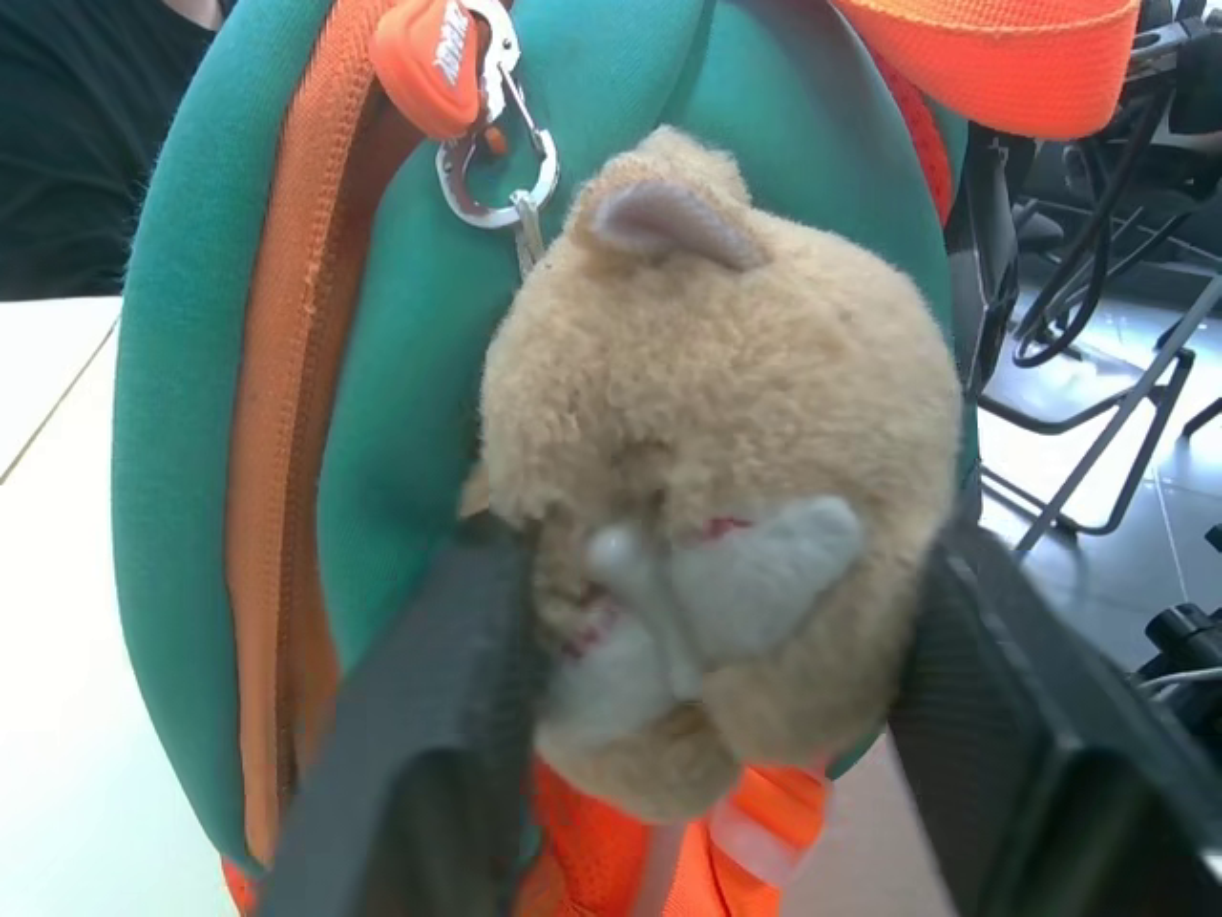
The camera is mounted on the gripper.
Query: Tell me the width of the plush toy in the real world.
Result: 2.0 inches
Query: How much does the plush toy measure along its longest side?
Result: 2.8 inches
Query: From this vantage point, how far off is the plush toy?
Result: 3.0 inches
